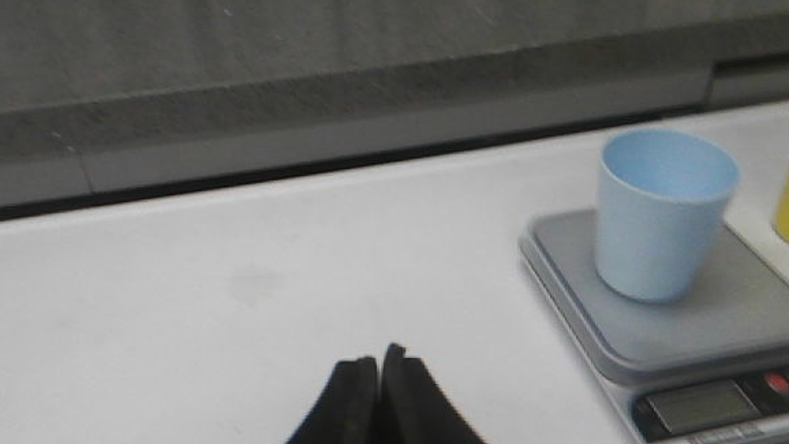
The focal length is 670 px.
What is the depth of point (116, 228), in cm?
55.1
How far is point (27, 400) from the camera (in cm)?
41.4
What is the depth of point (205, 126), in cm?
54.8
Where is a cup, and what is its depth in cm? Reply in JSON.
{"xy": [664, 212], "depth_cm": 36.4}
